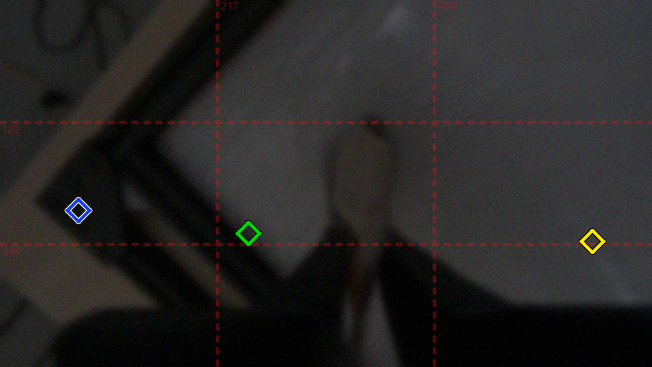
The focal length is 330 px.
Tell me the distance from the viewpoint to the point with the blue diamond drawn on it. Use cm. Approx. 20.2 centimetres
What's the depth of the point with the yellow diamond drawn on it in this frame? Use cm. Approx. 19.2 centimetres
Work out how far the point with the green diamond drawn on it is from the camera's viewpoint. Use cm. Approx. 21.9 centimetres
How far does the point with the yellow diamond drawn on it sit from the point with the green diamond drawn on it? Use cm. Approx. 21.1 centimetres
